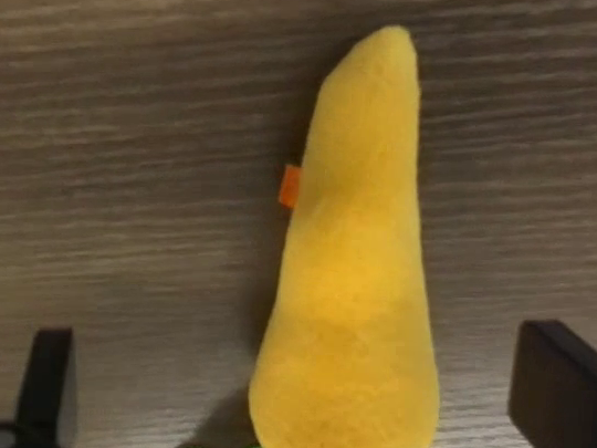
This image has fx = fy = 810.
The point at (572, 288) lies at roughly 22.9 cm from the camera.
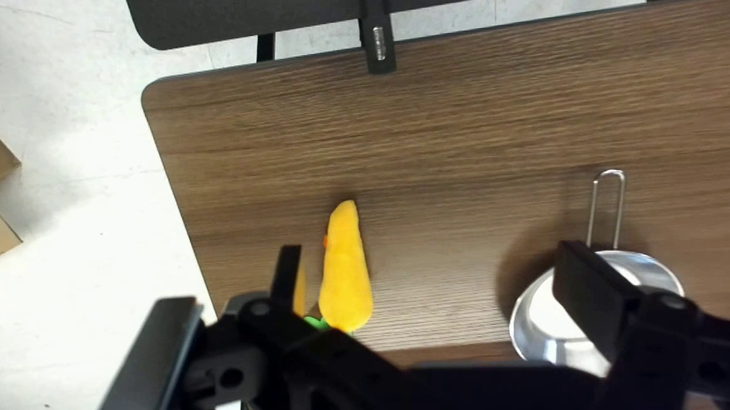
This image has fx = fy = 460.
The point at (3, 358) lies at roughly 143.5 cm from the camera.
